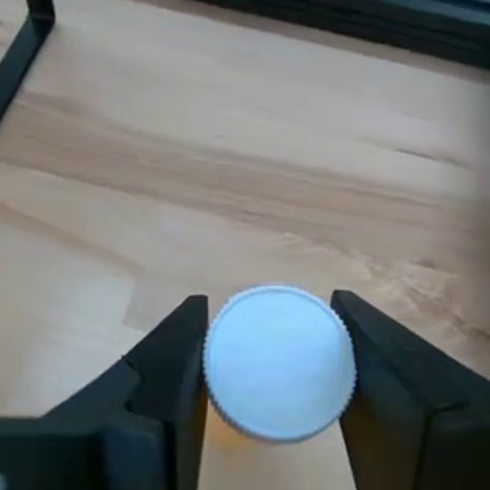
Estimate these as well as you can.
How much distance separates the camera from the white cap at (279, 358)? Roughly 83 mm.
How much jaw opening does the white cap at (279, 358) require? Roughly 25 mm.
